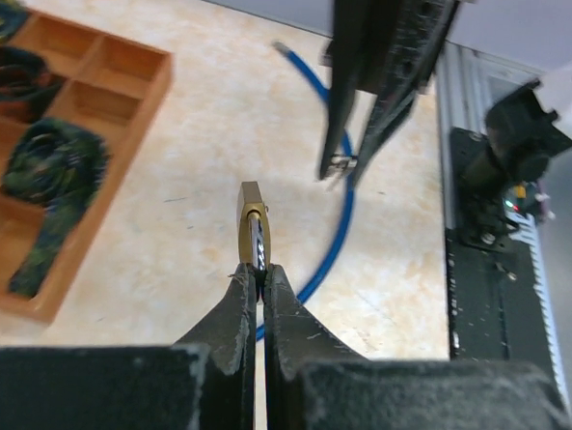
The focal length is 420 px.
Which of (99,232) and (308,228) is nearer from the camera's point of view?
(99,232)

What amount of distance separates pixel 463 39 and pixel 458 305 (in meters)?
0.50

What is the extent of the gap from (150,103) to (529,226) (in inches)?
20.29

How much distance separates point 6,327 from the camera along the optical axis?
1.182 feet

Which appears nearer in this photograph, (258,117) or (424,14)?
(424,14)

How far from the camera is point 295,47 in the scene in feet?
2.15

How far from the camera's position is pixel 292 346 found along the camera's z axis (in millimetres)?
78

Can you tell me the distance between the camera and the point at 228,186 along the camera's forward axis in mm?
495

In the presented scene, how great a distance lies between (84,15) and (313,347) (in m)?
0.66

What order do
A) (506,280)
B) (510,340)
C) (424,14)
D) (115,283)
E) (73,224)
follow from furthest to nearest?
(506,280), (510,340), (115,283), (73,224), (424,14)

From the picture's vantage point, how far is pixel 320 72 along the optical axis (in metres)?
0.64

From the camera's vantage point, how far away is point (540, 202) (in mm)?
597

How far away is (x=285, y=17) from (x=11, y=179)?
0.51m

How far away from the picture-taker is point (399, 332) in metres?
0.46

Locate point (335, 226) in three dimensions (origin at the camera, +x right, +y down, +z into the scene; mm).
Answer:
(58, 14, 505)

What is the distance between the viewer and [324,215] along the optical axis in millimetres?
508

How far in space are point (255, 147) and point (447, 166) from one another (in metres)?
0.27

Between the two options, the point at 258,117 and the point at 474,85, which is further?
the point at 474,85

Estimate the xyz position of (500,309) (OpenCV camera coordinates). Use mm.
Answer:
(250, 111, 498)

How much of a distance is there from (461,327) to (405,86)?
1.071 feet

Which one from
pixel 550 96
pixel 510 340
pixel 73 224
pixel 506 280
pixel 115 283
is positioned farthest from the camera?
pixel 506 280

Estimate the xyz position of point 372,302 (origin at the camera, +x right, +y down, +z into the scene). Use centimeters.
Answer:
(9.5, 9.7, 46.6)

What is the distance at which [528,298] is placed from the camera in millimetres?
513
